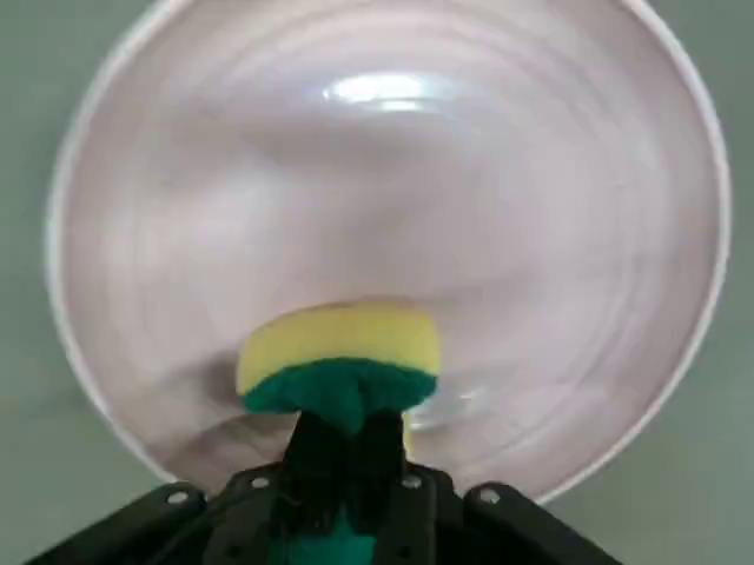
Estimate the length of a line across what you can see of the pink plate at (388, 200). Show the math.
Physical span ≈ 19.6 cm
Edges: (47, 251), (727, 251)
Apparent span = 727 − 47 = 680 px
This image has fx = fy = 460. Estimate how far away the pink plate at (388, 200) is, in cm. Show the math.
Distance from the camera = focal length × physical span / apparent span = 460 × 19.6 / 680 = 13.3 cm
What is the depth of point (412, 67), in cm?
13.0
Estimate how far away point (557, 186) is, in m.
0.147
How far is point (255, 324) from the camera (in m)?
0.157
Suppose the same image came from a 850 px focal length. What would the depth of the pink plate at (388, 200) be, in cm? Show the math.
Distance from the camera = focal length × physical span / apparent span = 850 × 19.6 / 680 = 24.5 cm
